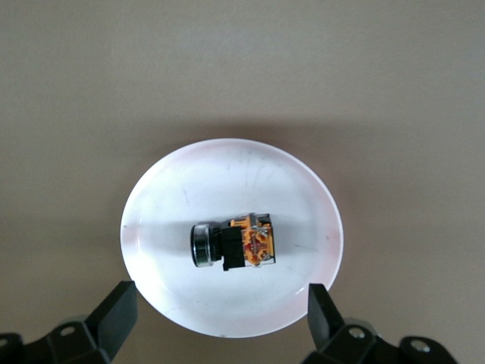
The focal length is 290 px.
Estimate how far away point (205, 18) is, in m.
0.21
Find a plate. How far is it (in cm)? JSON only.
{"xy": [216, 180], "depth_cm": 24.5}
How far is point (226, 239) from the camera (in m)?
0.23
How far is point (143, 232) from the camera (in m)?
0.26
